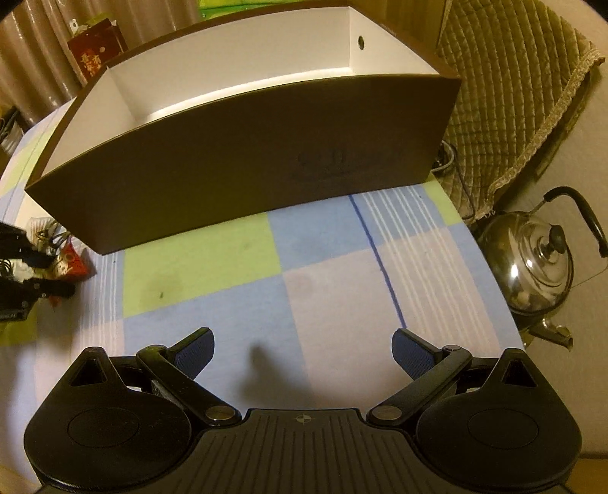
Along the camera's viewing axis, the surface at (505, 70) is 39 cm out.
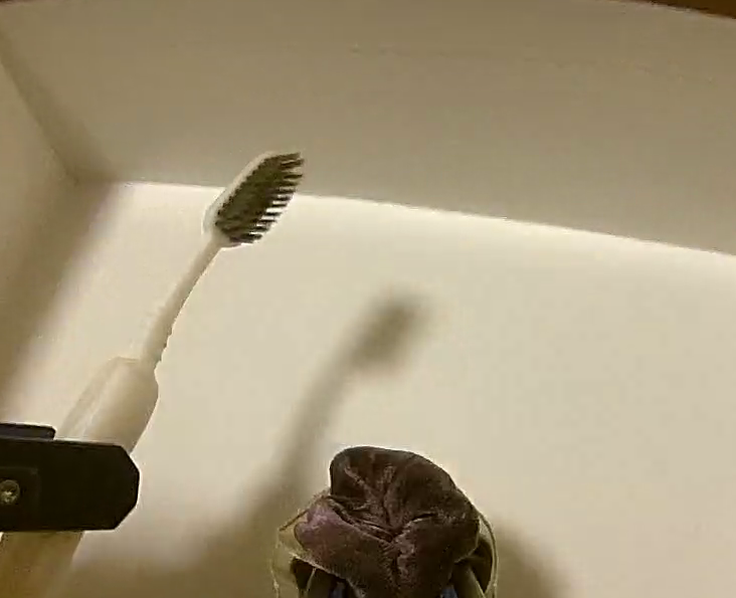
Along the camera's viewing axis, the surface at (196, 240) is 29 cm out.
